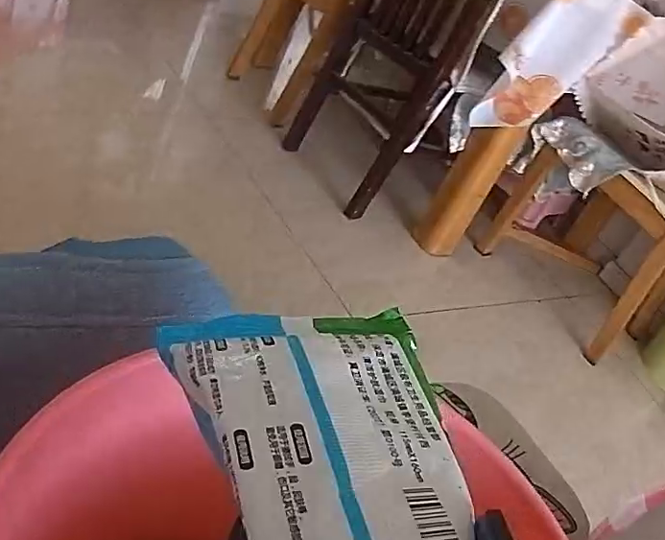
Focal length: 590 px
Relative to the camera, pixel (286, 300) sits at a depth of 1083 millimeters.
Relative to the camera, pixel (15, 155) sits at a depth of 1119 millimeters.
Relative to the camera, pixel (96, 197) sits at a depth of 1106 millimeters.
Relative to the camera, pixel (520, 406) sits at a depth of 1113 millimeters.
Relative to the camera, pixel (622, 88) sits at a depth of 1215 millimeters.
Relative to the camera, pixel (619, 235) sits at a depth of 1777 millimeters.
